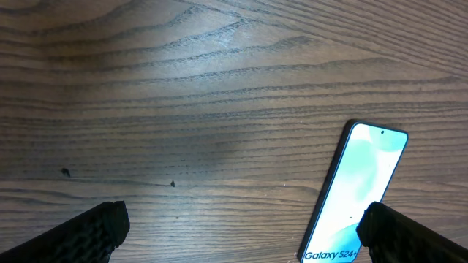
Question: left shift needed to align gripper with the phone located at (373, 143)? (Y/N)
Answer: N.

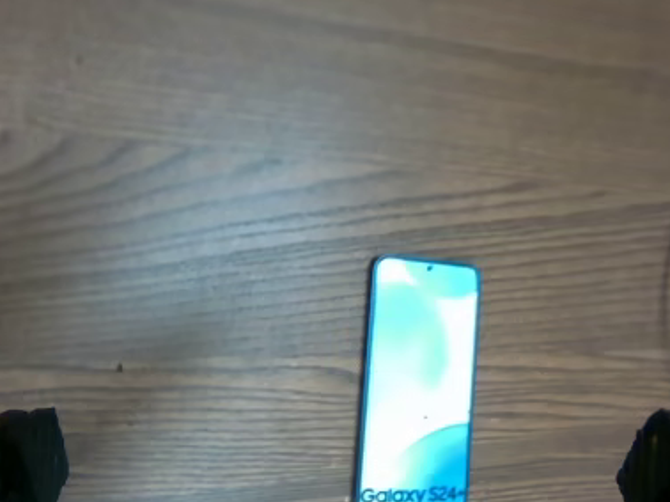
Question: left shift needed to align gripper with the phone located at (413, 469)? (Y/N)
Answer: N.

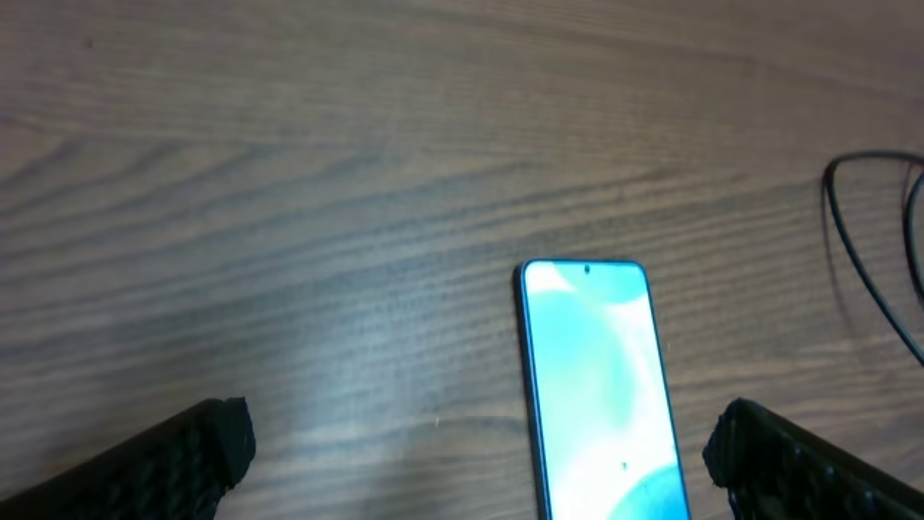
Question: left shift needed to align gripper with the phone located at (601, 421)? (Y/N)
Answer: N.

